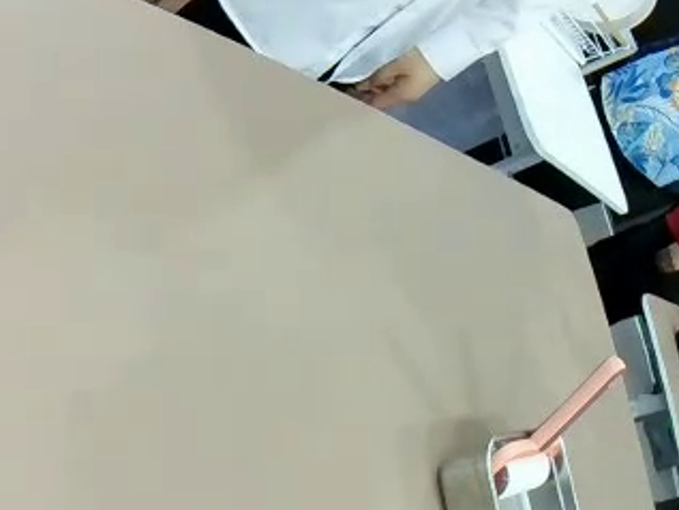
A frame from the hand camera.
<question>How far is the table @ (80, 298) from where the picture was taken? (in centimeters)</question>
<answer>41.3</answer>
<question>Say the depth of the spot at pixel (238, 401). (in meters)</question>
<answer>0.483</answer>
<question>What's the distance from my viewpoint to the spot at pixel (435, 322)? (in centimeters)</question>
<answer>73.2</answer>
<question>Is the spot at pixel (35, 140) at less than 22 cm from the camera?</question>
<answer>No.</answer>
